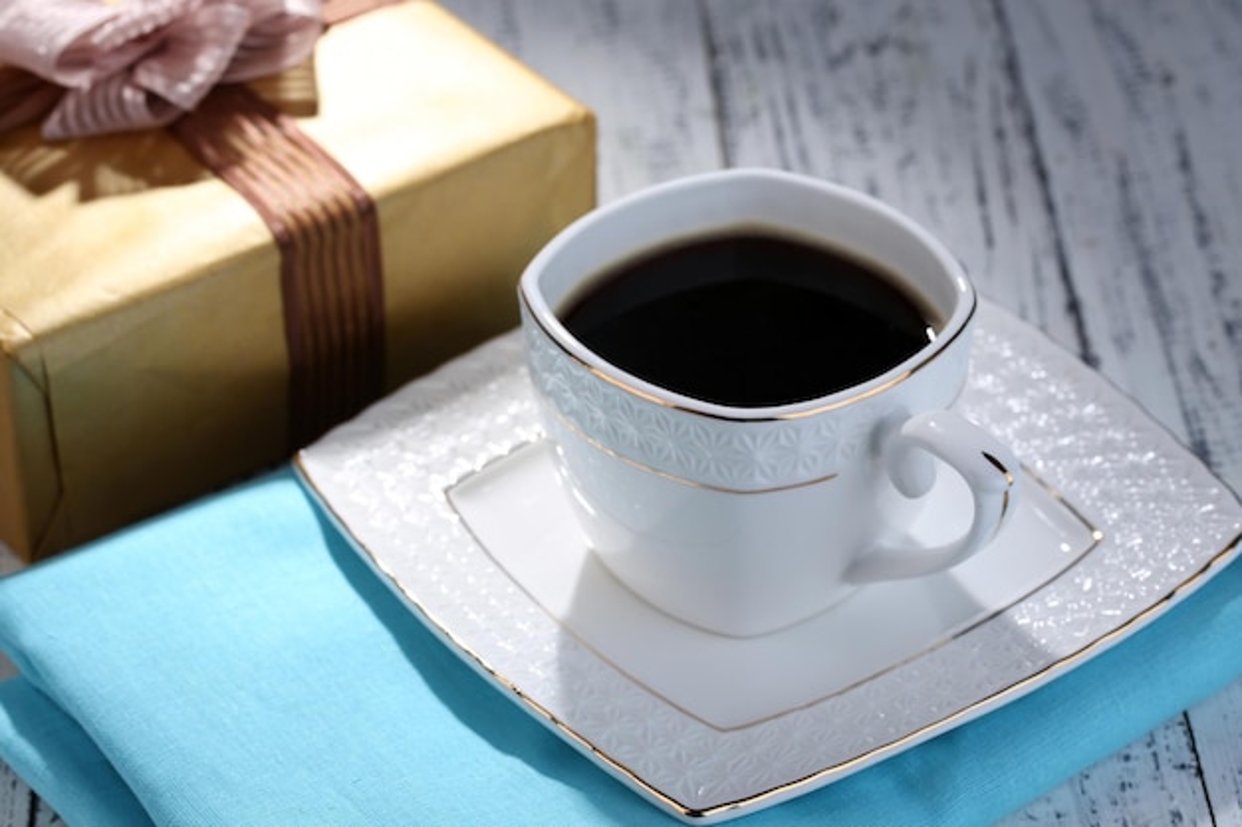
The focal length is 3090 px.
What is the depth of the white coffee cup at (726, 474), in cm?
58.2
